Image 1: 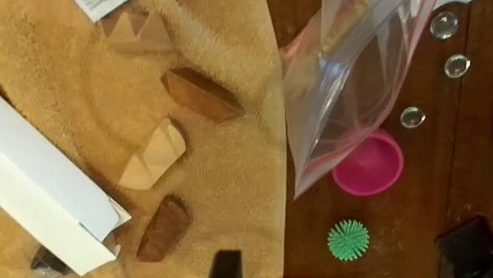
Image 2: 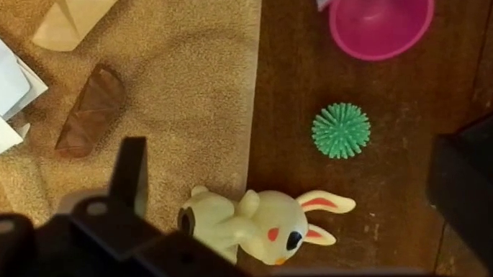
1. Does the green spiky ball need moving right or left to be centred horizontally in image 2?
Left
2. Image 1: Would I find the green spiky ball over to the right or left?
Right
